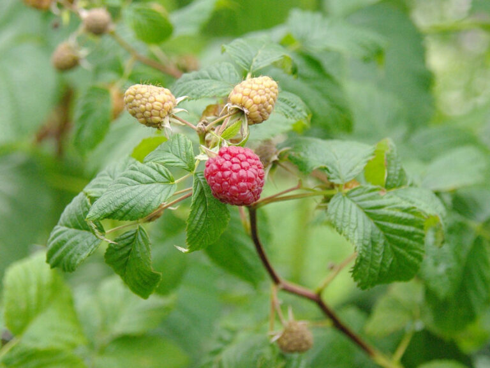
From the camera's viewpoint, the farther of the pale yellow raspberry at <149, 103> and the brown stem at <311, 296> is the brown stem.
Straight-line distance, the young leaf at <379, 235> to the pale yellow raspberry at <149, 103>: 8.1cm.
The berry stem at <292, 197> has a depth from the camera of 24.2cm.
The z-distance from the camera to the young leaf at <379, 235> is 23.8cm.
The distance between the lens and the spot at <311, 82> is 31.9cm.
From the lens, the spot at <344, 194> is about 24.3cm away.
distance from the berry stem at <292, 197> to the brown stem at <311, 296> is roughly 5.5cm
